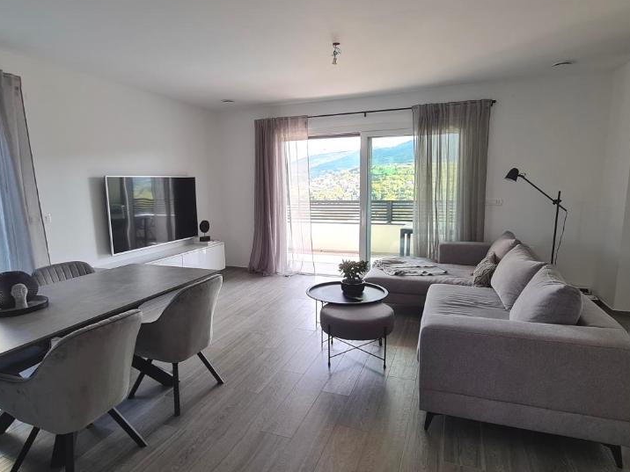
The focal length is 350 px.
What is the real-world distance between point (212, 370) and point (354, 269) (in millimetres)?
1369

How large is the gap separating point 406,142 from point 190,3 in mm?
3299

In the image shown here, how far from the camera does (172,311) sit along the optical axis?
2065mm

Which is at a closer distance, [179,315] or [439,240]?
[179,315]

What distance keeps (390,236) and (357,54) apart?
2.68 m

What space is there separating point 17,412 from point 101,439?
56 cm

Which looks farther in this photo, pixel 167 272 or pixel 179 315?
pixel 167 272

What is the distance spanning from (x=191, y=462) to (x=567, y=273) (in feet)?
15.1

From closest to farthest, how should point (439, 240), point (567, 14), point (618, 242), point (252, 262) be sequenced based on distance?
1. point (567, 14)
2. point (618, 242)
3. point (439, 240)
4. point (252, 262)

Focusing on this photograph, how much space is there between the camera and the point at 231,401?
2.32 meters

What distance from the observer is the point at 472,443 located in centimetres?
189

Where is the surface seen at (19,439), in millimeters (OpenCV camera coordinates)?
(-1712, 1181, 2023)

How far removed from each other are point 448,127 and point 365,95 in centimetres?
122

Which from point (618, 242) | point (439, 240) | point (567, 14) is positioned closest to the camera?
point (567, 14)

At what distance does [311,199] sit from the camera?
5513 mm

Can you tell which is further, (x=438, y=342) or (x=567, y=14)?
(x=567, y=14)

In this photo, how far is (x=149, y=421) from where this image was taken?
7.02 ft

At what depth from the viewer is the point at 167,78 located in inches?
159

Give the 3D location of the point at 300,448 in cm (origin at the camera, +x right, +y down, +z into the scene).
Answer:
(-8, 117, 189)

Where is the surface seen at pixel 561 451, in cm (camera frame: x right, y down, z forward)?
(132, 115, 181)

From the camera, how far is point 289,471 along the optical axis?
68.3 inches

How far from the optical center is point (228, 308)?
4.09 metres

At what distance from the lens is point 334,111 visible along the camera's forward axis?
16.8 feet
